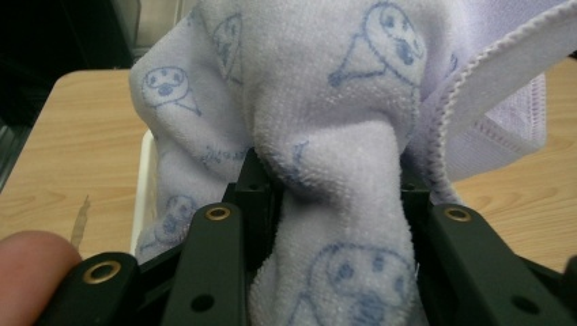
| dist the point at (561, 135) to the point at (37, 174) (centimeters) | 60.4 |
| distance from camera to the point at (211, 174) (centimeters) | 11.1 |
| nearer item, the point at (86, 170) vs the point at (399, 99) | point at (399, 99) |
| depth at the point at (37, 174) (centimeters) | 27.9 |
| further back: the point at (561, 135) or the point at (188, 163) | point at (561, 135) |
